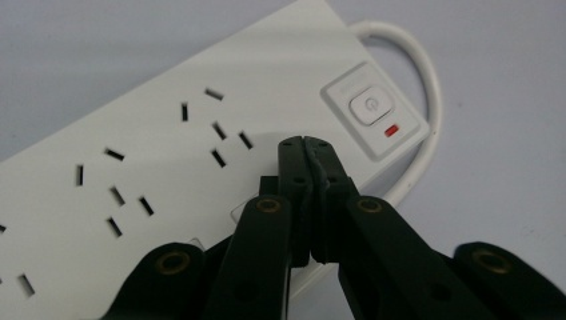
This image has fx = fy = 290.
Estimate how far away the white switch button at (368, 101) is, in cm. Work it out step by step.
Actual span ≈ 1.3 cm
Edge pixels: (362, 92), (380, 118)
Span in pixels = √((380 - 362)² + (118 - 92)²) = 32 px
Distance = focal length · actual span / span in pixels = 290 · 1.3 / 32 = 11.8 cm
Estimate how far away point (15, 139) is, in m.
0.13
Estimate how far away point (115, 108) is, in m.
0.11
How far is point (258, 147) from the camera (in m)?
0.11
